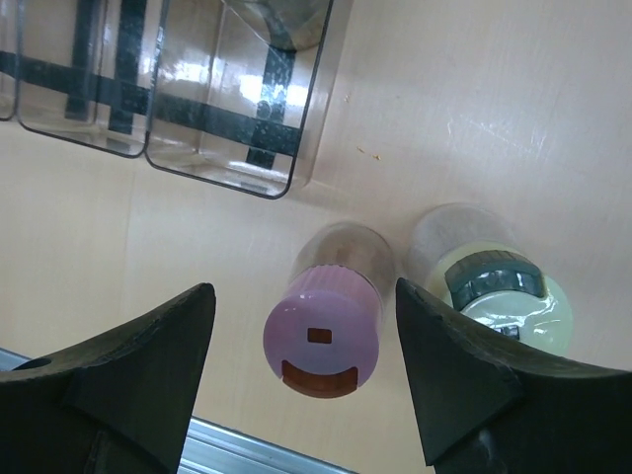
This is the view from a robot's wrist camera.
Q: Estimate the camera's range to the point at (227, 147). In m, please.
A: Around 0.251 meters
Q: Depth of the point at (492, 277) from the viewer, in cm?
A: Around 13.6 centimeters
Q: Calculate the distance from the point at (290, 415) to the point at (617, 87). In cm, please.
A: Around 28.8 centimeters
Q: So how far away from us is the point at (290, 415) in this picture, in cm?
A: Around 28.4 centimeters
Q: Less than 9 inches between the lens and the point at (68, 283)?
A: No
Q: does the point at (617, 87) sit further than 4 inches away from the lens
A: Yes
